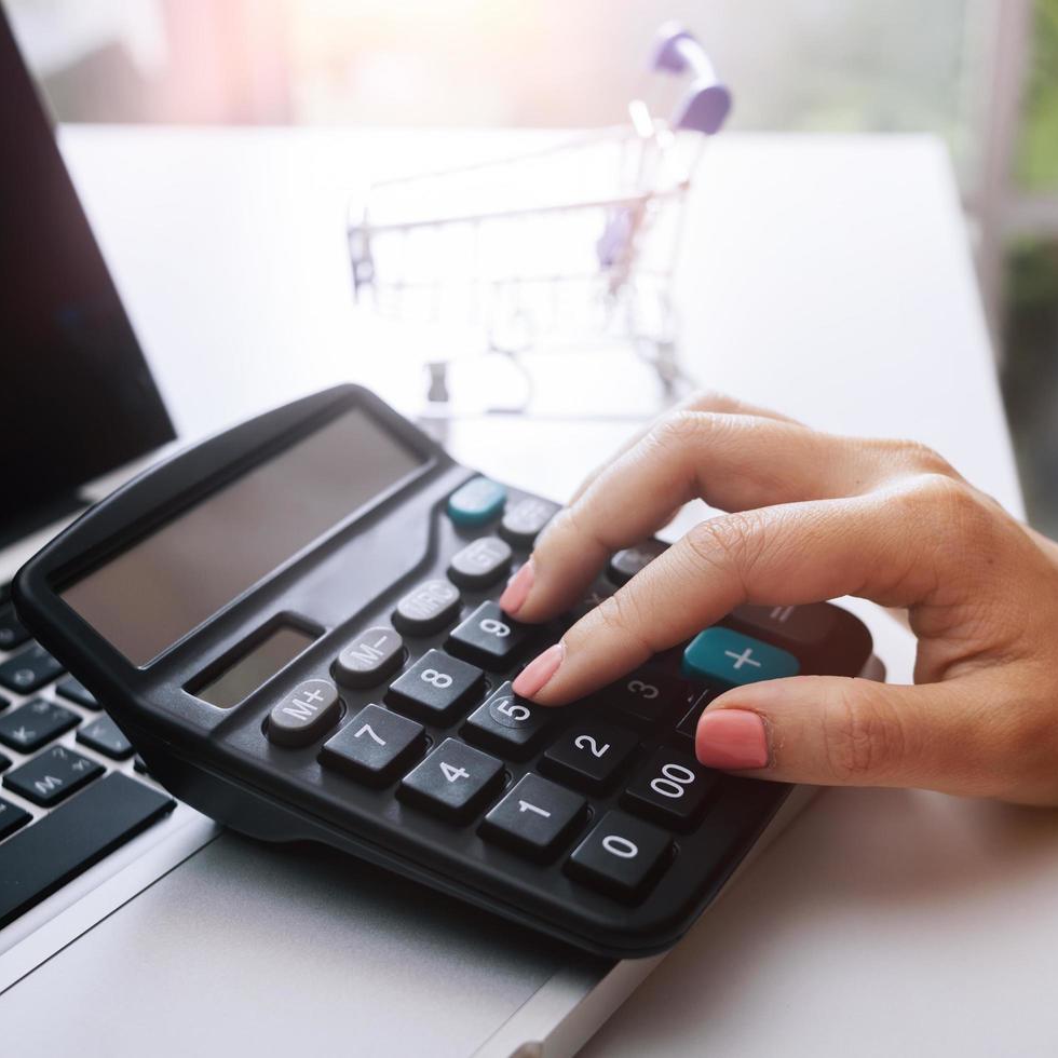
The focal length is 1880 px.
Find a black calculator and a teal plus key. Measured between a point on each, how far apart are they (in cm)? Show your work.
Black calculator: pixel (408, 672), depth ≈ 33.1 cm
Teal plus key: pixel (734, 659), depth ≈ 34.1 cm
Offset across the image ≈ 5.8 cm
Depth offset = 34.1 - 33.1 = 1.0 cm
Distance = sqrt(offset across the image^2 + depth offset^2) = sqrt(5.8^2 + 1.0^2) = 5.9 cm
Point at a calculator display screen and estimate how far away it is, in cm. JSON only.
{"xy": [236, 534], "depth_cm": 35.5}
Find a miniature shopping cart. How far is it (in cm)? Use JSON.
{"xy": [548, 242], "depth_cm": 47.1}
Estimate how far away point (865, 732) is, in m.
0.323
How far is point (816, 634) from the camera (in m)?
0.351
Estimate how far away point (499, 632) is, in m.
0.343
